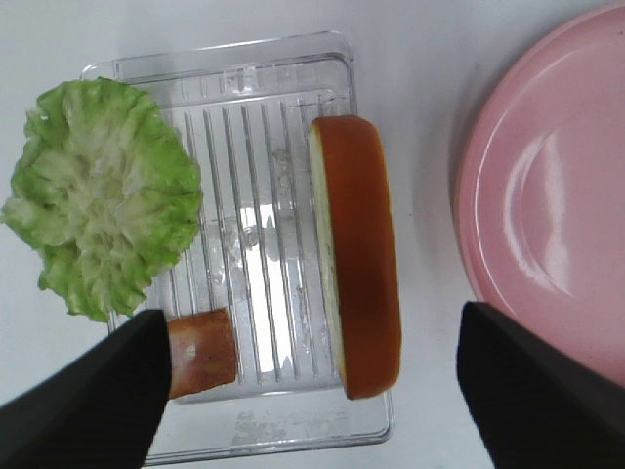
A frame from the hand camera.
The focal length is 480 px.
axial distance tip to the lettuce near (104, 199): 119 mm.
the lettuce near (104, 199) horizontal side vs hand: Left.
